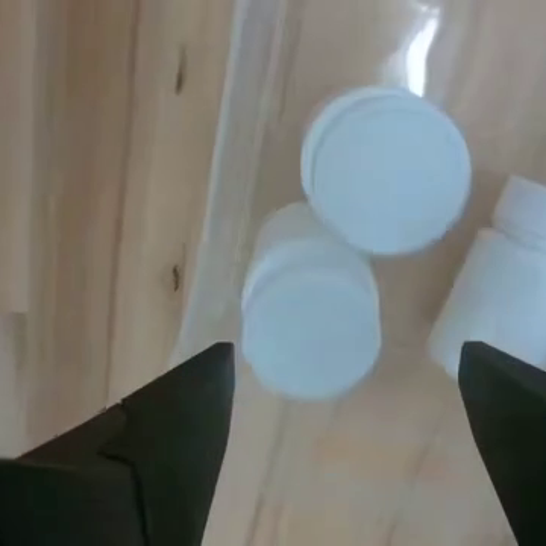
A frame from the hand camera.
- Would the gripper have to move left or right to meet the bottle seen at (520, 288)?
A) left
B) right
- B)
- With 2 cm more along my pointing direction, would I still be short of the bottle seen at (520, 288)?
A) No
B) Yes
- B)
